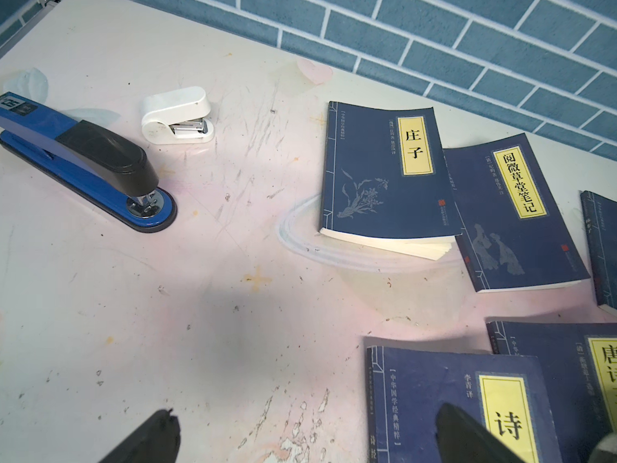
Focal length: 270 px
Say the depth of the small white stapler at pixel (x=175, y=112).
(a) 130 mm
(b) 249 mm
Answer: (b) 249 mm
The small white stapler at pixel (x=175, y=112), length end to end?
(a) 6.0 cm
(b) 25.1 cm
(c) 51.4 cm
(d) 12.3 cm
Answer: (a) 6.0 cm
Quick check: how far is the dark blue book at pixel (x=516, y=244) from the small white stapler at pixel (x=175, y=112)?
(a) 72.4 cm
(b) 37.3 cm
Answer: (b) 37.3 cm
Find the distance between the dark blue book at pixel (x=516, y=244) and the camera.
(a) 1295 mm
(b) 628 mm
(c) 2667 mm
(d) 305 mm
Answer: (d) 305 mm
